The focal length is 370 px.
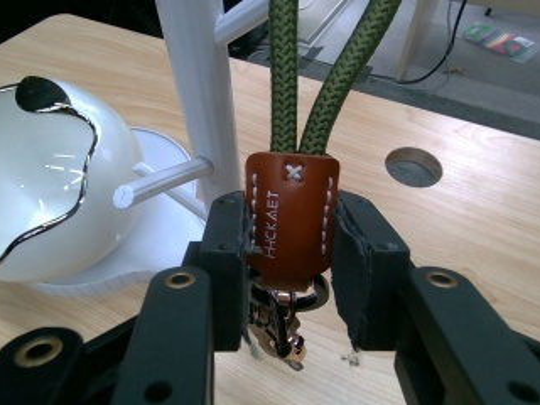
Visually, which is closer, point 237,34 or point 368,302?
point 368,302

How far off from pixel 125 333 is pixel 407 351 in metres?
0.06

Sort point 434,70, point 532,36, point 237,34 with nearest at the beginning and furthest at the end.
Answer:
point 237,34
point 434,70
point 532,36

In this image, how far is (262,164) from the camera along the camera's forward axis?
3.44 inches

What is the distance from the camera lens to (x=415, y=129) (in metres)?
0.36

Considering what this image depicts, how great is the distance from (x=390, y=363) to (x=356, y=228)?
0.18 meters

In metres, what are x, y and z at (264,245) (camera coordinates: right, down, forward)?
(-0.002, 0.010, 0.089)

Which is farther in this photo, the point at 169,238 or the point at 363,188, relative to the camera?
the point at 363,188

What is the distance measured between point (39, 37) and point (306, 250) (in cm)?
56.7

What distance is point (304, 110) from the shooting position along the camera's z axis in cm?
38.4

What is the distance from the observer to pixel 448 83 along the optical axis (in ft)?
4.72

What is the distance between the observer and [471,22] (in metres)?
1.70

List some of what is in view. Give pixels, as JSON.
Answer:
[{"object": "green cord keychain", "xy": [291, 216]}]

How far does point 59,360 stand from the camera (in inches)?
2.11

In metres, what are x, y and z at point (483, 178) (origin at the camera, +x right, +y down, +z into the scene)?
(0.185, -0.021, 0.322)

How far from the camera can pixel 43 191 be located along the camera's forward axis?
28.1 cm

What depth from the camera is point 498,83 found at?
143.5cm

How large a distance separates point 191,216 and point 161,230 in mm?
25
